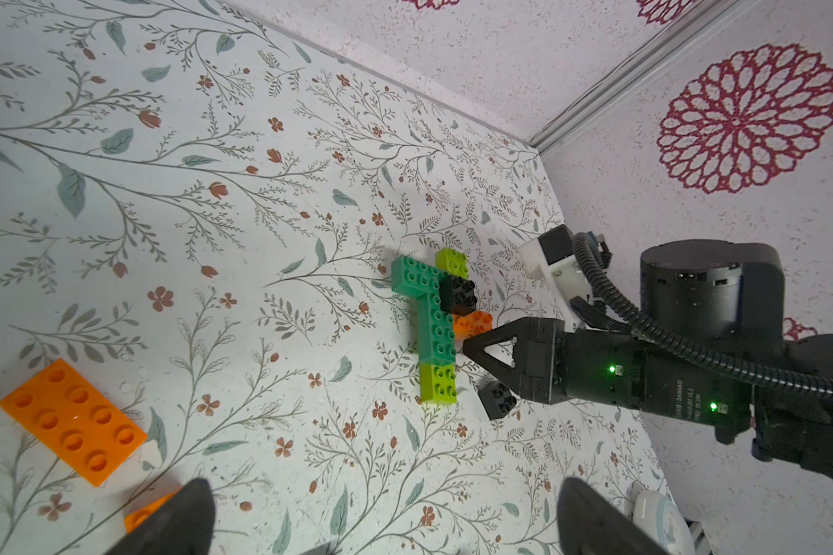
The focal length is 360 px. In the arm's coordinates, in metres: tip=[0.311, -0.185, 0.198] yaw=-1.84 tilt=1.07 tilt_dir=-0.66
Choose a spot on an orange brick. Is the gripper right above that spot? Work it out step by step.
Orange brick: at (74, 419)
Going straight down, the gripper lands at: (222, 493)
Error right in the image ≈ -0.088 m
Error up in the image ≈ 0.035 m
Image right, in the arm's axes = (cos(yaw), sin(yaw)) = (cos(-1.84), sin(-1.84)) = (-0.266, -0.964)
Image up, in the arm's axes = (-sin(yaw), cos(yaw)) = (0.964, -0.266)
Move = error right * image right + error up * image up = -0.088 * (-0.266, -0.964) + 0.035 * (0.964, -0.266) = (0.057, 0.076) m
Goal = tip + move = (0.311, -0.185) + (0.057, 0.076) = (0.368, -0.109) m
Length of the move = sqrt(0.057^2 + 0.076^2) = 0.095 m
Lined up (within 0.02 m)? 0.095 >= 0.02, so no
